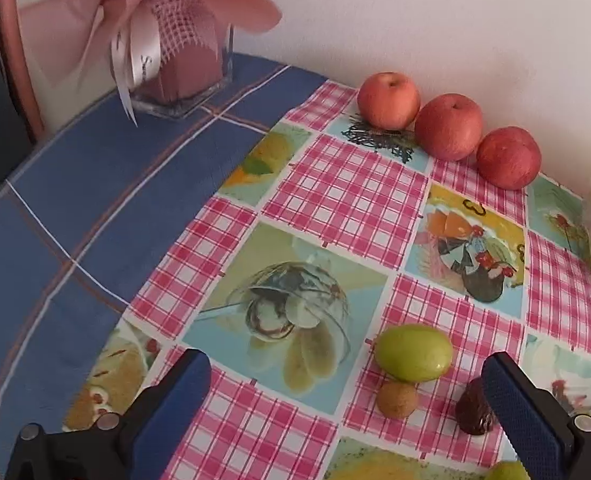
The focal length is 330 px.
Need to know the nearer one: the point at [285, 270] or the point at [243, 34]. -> point at [285, 270]
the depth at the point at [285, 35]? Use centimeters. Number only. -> 41.4
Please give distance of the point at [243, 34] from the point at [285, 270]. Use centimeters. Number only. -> 40.5
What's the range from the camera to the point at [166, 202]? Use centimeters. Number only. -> 28.2
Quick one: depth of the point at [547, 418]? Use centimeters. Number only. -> 5.6
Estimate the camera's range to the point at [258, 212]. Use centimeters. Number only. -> 27.7
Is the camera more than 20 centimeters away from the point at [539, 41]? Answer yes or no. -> yes
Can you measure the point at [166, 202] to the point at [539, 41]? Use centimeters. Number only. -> 44.5
